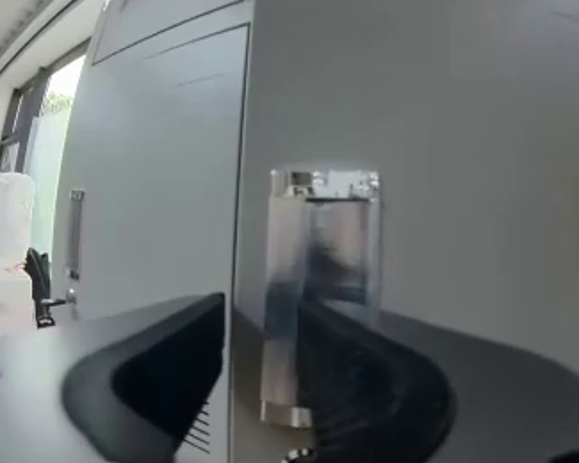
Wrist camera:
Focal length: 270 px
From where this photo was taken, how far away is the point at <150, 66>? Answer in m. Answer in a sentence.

The z-distance from the camera to the point at <150, 66> is 0.220 m.

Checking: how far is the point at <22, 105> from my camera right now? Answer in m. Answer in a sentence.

Along the camera's viewing axis, the point at <22, 105> is 1.921 m out.

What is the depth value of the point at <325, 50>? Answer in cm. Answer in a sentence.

The distance between the lens and the point at <325, 50> is 10.3 cm.

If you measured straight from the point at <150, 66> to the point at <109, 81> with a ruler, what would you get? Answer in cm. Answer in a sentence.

Measured in 3D, the distance from the point at <150, 66> to the point at <109, 81> is 7.8 cm.

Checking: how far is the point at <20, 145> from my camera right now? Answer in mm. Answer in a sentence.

The point at <20, 145> appears at a camera distance of 1852 mm.

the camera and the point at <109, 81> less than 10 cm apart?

no

